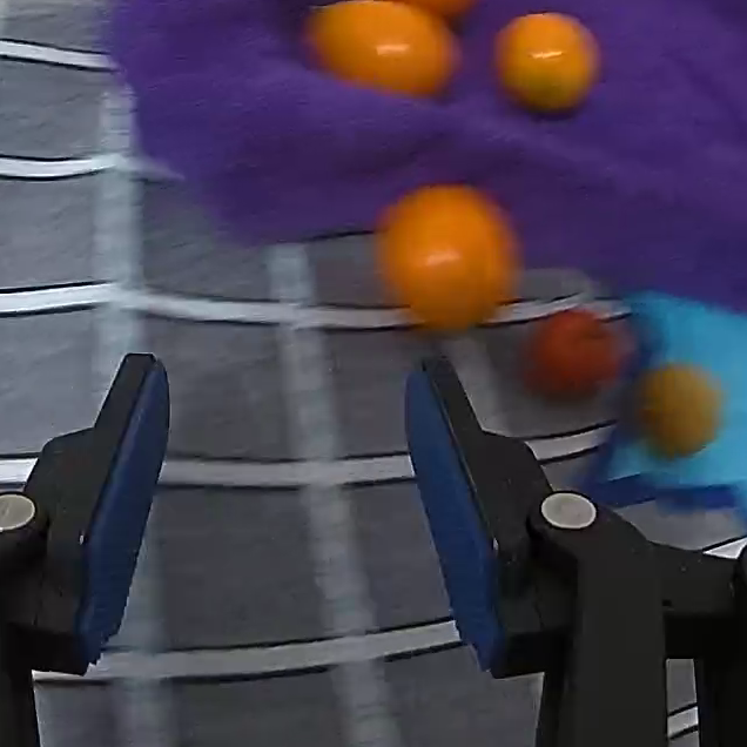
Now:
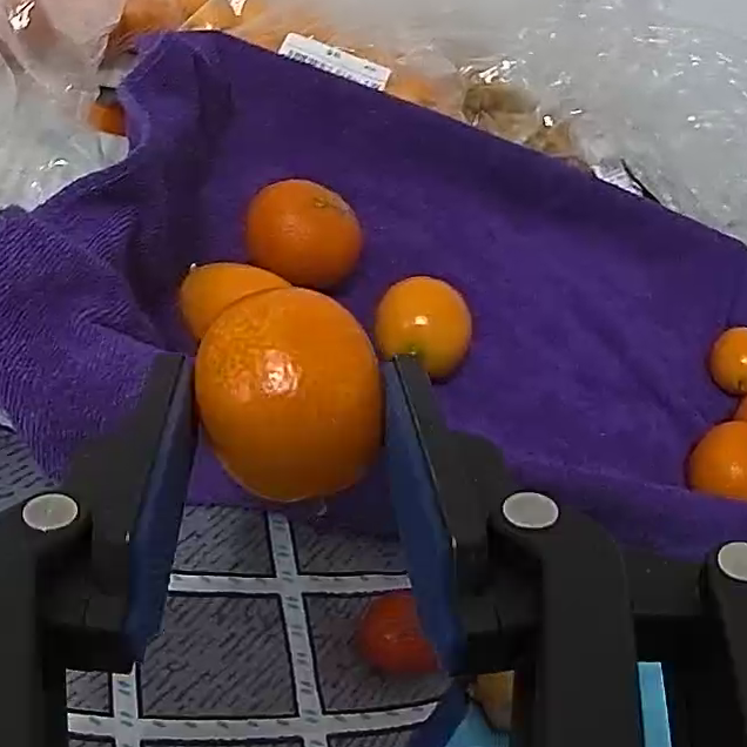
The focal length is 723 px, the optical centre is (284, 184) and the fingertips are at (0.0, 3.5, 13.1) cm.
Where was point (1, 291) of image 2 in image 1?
[161, 29]
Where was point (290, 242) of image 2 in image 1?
out of view
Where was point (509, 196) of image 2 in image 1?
out of view
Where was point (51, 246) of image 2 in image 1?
out of view
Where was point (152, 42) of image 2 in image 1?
out of view
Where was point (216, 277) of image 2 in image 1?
[345, 14]
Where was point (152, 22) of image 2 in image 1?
out of view
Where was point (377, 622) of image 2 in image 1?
[546, 346]
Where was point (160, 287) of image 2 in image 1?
[296, 25]
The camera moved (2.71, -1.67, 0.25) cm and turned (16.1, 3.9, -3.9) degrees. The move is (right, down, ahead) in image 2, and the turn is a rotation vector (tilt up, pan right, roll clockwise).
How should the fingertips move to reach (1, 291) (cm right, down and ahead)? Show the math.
Same point in image 1: (161, 29)
Lens distortion: too large to triangulate
Depth by eye ≈ 15.2 cm
Right of the camera ≈ -6.3 cm
Down from the camera ≈ 2.4 cm
Offset = (right, down, depth) − fingertips = (-6.3, 2.4, 15.2) − (0.0, 3.5, 13.1) = (-6.3, -1.1, 2.1) cm
If I closed now, would that point be between the fingertips? no
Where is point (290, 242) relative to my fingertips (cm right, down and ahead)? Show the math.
Same point in image 1: out of view, so can't triangulate
Depth by eye ≈ 23.7 cm
Right of the camera = (x − centre x) × depth ÷ focal length = (290 − 284) × 23.7 ÷ 723 = 0.2 cm
Down from the camera = (y − centre y) × depth ÷ focal length = (242 − 184) × 23.7 ÷ 723 = 1.9 cm
Offset = (right, down, depth) − fingertips = (0.2, 1.9, 23.7) − (0.0, 3.5, 13.1) = (0.2, -1.6, 10.6) cm
If I closed now, would that point be between the fingertips? no
